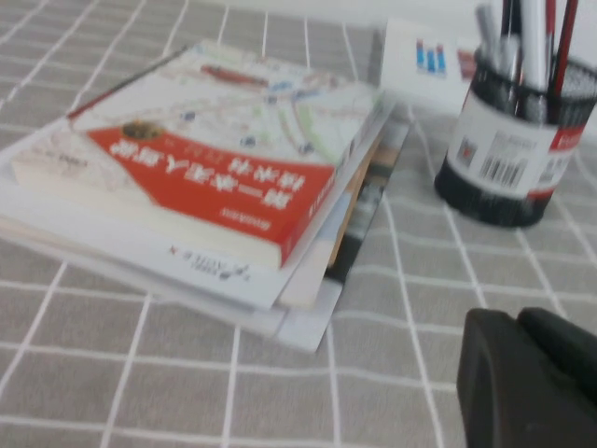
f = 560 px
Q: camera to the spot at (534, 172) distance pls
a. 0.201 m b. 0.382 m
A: b. 0.382 m
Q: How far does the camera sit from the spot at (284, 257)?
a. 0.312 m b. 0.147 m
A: a. 0.312 m
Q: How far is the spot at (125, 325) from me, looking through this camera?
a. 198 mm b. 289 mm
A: b. 289 mm
